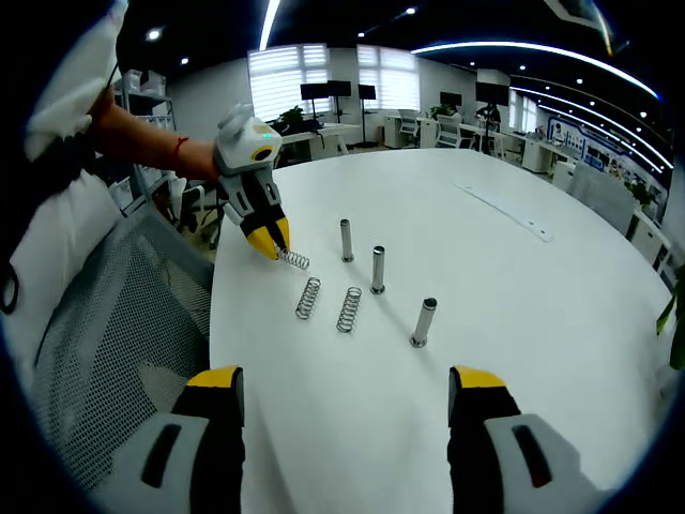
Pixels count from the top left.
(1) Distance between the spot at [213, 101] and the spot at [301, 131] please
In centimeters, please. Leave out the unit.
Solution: 285.1
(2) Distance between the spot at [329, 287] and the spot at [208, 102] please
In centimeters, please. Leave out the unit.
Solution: 476.5
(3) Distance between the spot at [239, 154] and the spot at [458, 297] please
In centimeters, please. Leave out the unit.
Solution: 31.0
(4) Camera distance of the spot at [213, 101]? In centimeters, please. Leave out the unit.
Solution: 284.2
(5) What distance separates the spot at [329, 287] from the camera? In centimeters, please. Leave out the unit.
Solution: 27.7
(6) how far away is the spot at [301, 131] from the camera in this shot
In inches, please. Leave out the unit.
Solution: 76.1
